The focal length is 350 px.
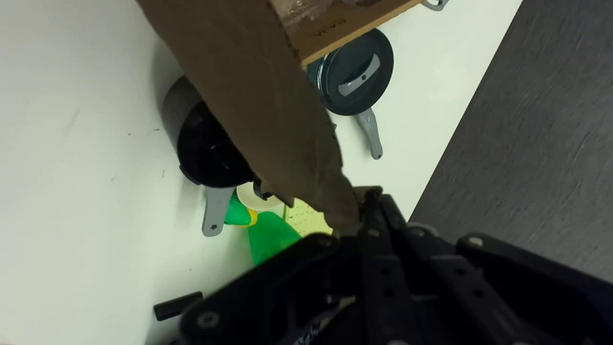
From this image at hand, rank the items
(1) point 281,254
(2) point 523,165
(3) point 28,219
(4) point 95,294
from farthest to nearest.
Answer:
(2) point 523,165, (4) point 95,294, (3) point 28,219, (1) point 281,254

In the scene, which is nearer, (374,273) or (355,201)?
(374,273)

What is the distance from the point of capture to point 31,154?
35.6 cm

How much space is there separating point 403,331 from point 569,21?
864 millimetres

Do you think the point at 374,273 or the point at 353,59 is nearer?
the point at 374,273

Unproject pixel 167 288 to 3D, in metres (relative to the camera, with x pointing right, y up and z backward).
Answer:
(-0.207, -0.170, -0.521)

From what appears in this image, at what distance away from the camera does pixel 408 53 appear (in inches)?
19.42

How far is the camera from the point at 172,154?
1.378ft

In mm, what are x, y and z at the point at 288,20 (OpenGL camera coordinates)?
(-21, 168, -384)

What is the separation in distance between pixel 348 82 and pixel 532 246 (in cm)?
61.8

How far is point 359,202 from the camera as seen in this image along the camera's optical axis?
0.16 meters

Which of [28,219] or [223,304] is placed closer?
[223,304]

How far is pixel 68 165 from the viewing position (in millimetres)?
376

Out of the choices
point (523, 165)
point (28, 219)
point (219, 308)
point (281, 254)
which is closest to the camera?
point (219, 308)

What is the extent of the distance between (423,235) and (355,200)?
0.04 metres

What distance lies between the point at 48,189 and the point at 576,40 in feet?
2.98

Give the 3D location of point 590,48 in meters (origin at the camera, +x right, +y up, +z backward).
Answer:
(0.543, 0.242, -0.674)

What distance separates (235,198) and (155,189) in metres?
0.10

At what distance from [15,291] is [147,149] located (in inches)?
9.29

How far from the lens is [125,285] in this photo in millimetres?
485

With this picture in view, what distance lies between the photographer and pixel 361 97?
456mm

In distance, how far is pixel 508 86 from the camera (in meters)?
0.78

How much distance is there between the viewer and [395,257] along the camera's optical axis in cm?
10.5
